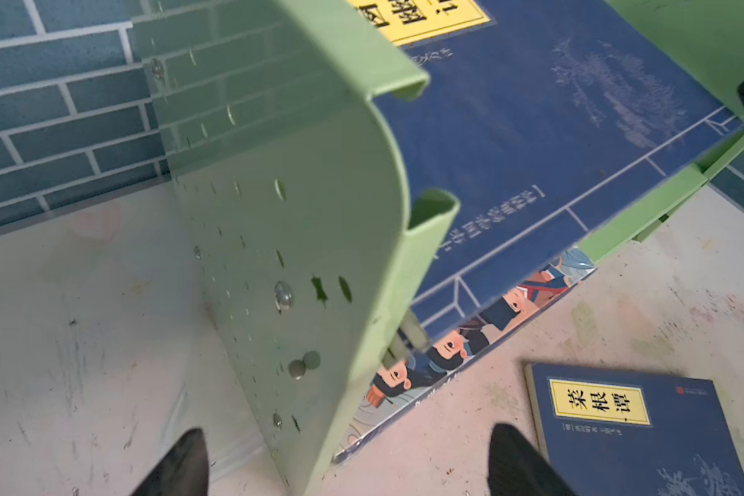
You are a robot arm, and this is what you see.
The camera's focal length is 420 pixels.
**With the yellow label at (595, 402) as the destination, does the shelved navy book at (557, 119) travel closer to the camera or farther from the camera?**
farther

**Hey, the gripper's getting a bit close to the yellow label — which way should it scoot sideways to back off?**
left

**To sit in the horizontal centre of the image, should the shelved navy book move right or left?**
left

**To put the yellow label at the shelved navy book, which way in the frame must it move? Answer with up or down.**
up

